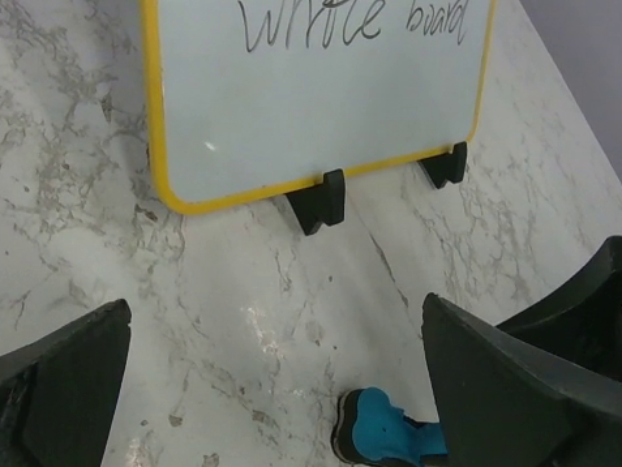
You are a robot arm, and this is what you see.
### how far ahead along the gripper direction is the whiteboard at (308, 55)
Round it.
The gripper's remaining advance to be level with the whiteboard at (308, 55) is 16 centimeters.

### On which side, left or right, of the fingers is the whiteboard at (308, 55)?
Relative to the gripper, the whiteboard at (308, 55) is on the right.

